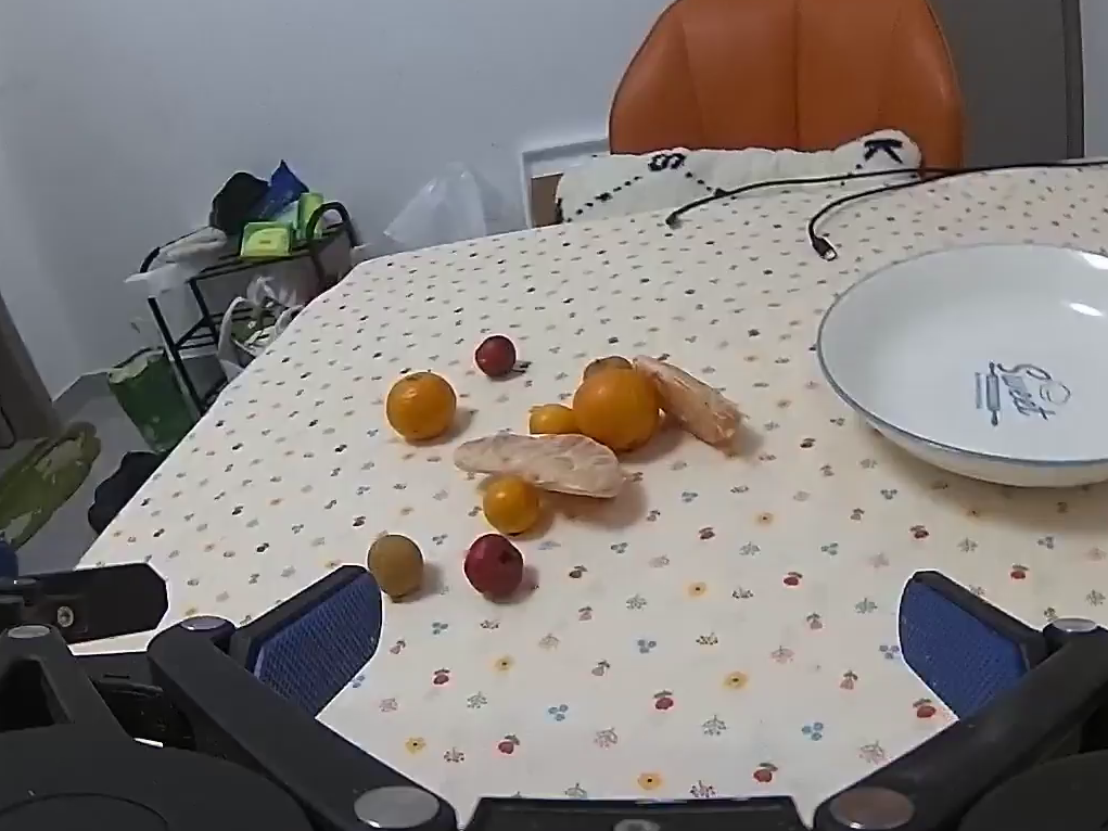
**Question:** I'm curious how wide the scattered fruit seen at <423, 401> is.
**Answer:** Just about 4.0cm.

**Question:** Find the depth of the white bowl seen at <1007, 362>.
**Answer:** Its depth is about 39.6cm.

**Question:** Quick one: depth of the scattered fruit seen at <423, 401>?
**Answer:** Around 44.1cm.

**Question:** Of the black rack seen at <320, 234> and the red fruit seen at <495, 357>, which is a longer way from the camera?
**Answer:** the black rack

